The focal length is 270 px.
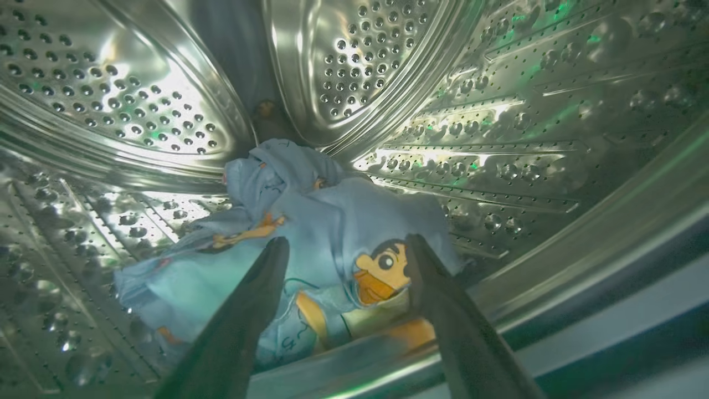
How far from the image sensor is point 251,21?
0.751 feet

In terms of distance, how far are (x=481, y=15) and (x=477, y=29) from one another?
1.1 centimetres

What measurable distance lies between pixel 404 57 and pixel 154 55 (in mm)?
233

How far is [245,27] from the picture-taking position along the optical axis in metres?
0.23

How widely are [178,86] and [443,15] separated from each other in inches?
10.22

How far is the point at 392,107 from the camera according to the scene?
298mm

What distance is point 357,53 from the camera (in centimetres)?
26.9

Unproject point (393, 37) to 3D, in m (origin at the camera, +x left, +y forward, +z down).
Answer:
(-0.038, 0.264, -0.174)

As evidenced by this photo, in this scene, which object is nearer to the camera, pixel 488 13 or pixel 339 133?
pixel 488 13

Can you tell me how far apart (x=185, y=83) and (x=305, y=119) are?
119mm

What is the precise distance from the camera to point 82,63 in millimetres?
213

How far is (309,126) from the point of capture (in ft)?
1.01

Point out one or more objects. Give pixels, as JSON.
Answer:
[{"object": "clothes", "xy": [321, 221]}]

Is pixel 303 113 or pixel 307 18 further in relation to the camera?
pixel 303 113

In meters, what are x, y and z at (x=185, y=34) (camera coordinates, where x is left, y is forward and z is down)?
(0.145, 0.224, -0.153)

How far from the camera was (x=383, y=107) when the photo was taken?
29.9 centimetres

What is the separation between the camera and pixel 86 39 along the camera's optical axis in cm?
20.8
